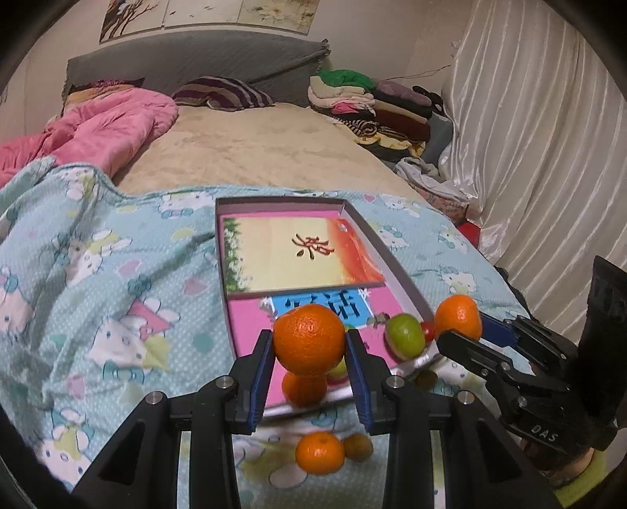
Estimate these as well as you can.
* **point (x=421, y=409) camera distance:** 0.063 meters
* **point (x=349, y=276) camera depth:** 0.305 meters
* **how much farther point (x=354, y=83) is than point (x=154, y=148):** 0.726 meters
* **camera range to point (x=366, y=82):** 1.256 meters
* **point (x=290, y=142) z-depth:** 0.711 meters
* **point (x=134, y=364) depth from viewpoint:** 0.164 meters
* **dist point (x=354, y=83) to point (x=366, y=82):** 0.101 meters
